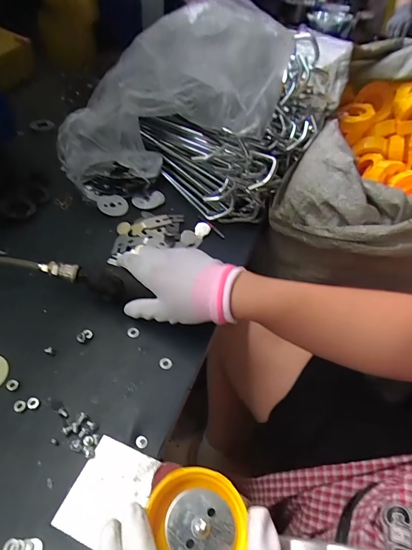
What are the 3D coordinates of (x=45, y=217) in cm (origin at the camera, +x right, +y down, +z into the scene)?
(-24.5, -8.6, 50.6)

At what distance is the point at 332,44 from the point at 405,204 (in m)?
1.368

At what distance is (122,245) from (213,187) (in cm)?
18.8

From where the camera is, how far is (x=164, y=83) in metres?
0.509

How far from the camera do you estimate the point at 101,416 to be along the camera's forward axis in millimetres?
301

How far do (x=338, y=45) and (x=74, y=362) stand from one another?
165.2 cm

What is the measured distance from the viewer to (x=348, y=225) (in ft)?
1.367

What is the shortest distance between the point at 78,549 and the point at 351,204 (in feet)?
1.415

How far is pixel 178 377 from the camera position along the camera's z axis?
33.5cm

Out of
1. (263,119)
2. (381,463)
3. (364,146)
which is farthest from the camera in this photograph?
(364,146)

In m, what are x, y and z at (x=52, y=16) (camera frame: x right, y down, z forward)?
(-0.438, -0.726, 0.995)

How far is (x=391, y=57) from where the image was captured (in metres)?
0.661

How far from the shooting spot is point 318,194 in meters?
0.444

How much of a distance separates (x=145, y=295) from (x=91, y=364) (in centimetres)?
9.2

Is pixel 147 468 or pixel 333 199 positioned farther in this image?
pixel 333 199

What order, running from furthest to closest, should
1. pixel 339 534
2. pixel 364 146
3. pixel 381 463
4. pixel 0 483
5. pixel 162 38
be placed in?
1. pixel 364 146
2. pixel 162 38
3. pixel 381 463
4. pixel 339 534
5. pixel 0 483

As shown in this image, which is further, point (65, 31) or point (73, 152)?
point (65, 31)

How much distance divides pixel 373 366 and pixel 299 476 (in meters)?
0.177

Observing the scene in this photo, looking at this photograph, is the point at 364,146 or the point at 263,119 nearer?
the point at 263,119

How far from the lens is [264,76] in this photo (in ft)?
1.569

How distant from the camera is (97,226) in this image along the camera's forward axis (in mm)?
508

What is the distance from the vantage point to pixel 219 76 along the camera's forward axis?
47.2cm

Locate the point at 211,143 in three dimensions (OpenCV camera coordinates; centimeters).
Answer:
(0.7, -21.0, 56.9)
